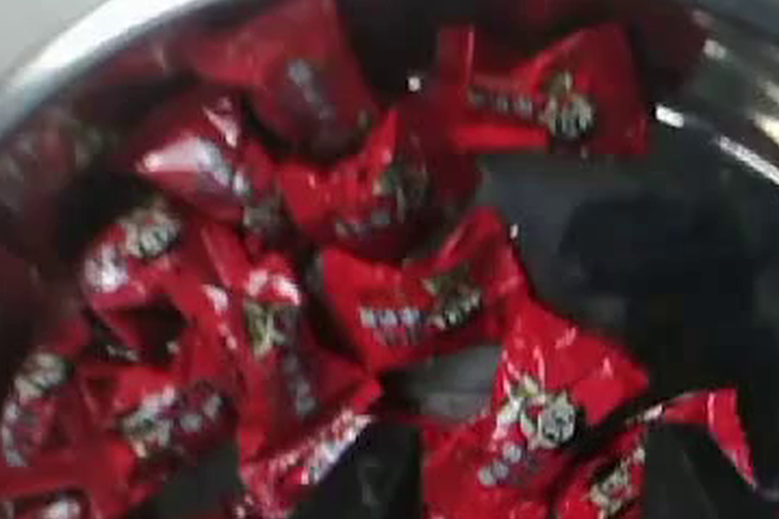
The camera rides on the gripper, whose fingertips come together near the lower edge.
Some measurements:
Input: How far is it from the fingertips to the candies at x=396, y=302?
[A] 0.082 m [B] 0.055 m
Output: [A]
